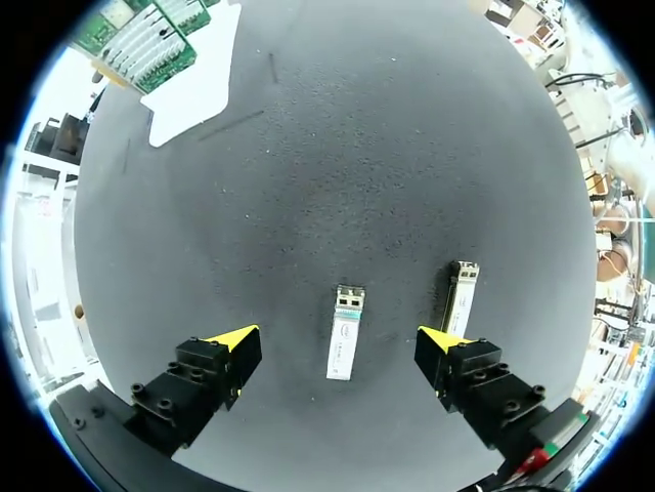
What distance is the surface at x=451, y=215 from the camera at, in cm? Around 11.7cm.
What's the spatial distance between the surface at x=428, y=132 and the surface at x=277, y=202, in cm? Around 10.6cm.
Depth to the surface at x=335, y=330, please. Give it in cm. Around 11.0cm.
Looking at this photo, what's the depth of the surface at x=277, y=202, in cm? Around 11.8cm.
